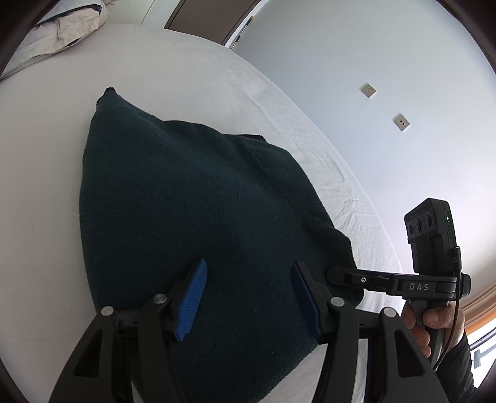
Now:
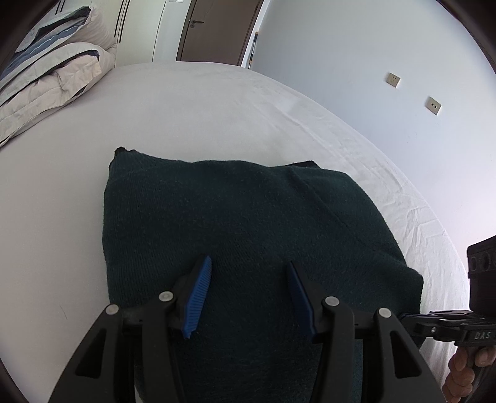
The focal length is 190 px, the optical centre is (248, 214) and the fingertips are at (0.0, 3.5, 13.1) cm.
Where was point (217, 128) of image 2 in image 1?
[184, 98]
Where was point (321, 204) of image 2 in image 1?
[261, 167]
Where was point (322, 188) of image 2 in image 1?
[264, 156]
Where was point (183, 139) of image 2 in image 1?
[154, 103]
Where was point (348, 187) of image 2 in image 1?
[286, 159]
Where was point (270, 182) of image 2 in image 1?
[221, 144]
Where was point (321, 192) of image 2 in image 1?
[261, 159]
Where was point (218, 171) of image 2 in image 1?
[182, 131]
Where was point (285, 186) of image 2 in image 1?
[233, 149]
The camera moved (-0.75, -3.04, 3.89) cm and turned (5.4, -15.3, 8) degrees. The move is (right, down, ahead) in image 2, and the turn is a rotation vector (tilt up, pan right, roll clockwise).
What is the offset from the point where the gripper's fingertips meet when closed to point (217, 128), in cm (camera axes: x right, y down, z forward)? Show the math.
Match in image 1: (184, 98)
Lens distortion: too large to triangulate
Estimated depth: about 27.6 cm
Right of the camera: about -4.8 cm
Down from the camera: about -13.7 cm
Offset = (right, down, depth) - fingertips = (-4.8, -13.7, 27.6) - (0.0, 3.5, 13.1) = (-4.8, -17.2, 14.5) cm
Is that point where the fingertips would close? no
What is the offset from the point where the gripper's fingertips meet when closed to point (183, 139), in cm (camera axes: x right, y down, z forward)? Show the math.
Match in image 1: (154, 103)
Lens distortion: too large to triangulate
Estimated depth: about 23.4 cm
Right of the camera: about -8.8 cm
Down from the camera: about -10.2 cm
Offset = (right, down, depth) - fingertips = (-8.8, -10.2, 23.4) - (0.0, 3.5, 13.1) = (-8.8, -13.7, 10.3) cm
Is that point where the fingertips would close? no
